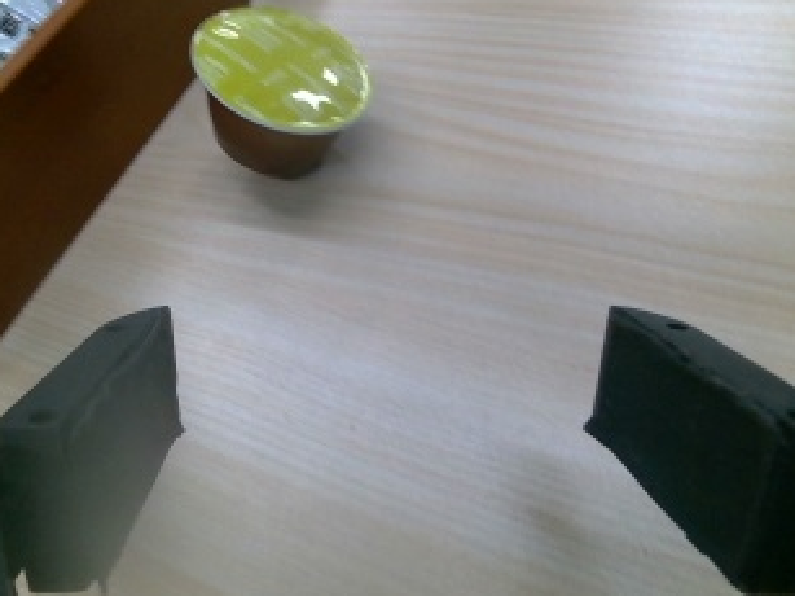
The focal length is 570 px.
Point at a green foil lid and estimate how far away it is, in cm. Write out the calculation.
Position in the image: (280, 68)
Endpoints: (192, 40), (367, 98)
Size in the image = sqrt((367 - 192)^2 + (98 - 40)^2) = 184 px
True size ≈ 5.1 cm
Distance from the camera = focal length * true size / size in the image = 570 * 5.1 / 184 = 15.8 cm
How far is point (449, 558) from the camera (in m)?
0.12
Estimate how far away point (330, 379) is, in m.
0.15
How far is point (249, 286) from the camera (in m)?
0.17
